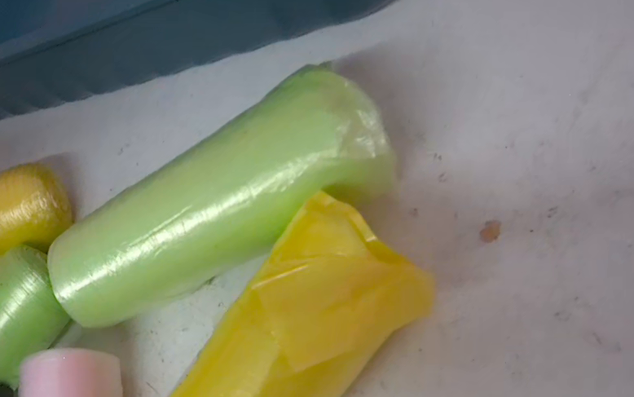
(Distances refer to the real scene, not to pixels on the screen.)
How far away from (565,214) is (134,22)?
18.8cm

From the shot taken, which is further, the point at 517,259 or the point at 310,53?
the point at 310,53

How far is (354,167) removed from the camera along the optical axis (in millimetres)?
222

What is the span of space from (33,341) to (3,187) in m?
0.084

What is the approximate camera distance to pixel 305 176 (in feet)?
0.727

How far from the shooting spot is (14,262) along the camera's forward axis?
250 millimetres

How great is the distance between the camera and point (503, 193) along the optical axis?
0.243 meters

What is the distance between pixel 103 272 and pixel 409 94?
0.488ft

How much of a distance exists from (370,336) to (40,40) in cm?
20.2

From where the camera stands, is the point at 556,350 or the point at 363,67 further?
the point at 363,67

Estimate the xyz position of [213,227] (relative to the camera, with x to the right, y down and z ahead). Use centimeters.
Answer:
(-4.2, 1.1, 23.2)

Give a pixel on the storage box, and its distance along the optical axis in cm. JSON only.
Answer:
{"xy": [161, 41], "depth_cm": 28.4}

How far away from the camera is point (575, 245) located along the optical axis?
0.229 m

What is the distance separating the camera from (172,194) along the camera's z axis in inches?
9.33

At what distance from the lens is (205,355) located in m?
0.207

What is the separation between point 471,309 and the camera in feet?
0.749

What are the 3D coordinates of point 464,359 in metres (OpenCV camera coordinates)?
(0.050, 0.055, 0.222)

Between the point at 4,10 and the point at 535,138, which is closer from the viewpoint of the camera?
the point at 535,138
